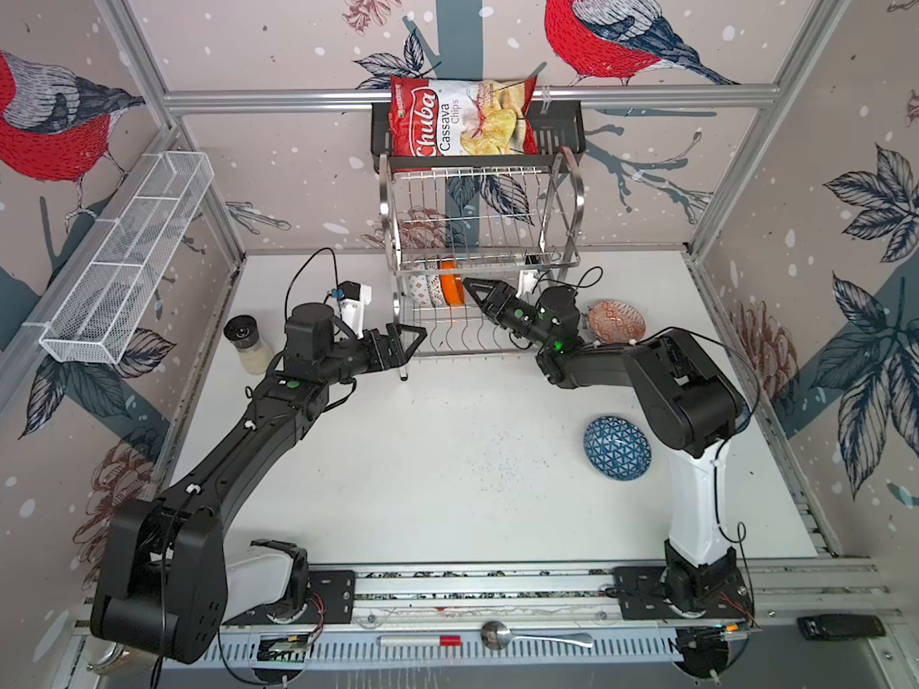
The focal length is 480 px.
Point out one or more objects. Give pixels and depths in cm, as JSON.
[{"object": "white lattice pattern bowl", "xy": [435, 288], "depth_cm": 100.5}, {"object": "metal spoon", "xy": [495, 635], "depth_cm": 69.0}, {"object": "red cassava chips bag", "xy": [429, 118], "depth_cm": 91.0}, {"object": "aluminium base rail", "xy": [389, 614], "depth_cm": 72.9}]
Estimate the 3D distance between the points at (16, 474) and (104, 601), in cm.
35.9
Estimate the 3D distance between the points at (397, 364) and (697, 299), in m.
0.81
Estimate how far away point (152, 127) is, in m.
0.97
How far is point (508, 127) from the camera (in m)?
0.91
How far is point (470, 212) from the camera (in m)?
1.23
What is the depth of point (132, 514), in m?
0.42
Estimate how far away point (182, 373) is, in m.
1.05
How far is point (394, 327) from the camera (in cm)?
73.1
